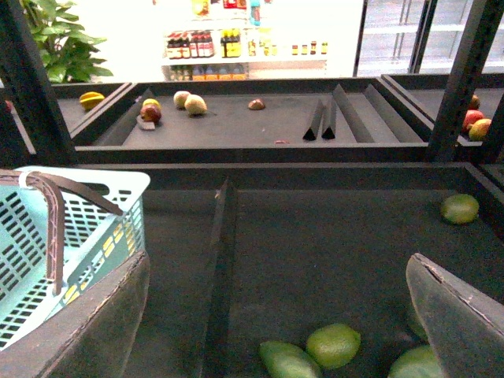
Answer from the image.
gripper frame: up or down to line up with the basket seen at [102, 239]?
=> down
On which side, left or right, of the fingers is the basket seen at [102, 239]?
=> left
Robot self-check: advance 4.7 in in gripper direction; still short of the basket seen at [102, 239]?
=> yep
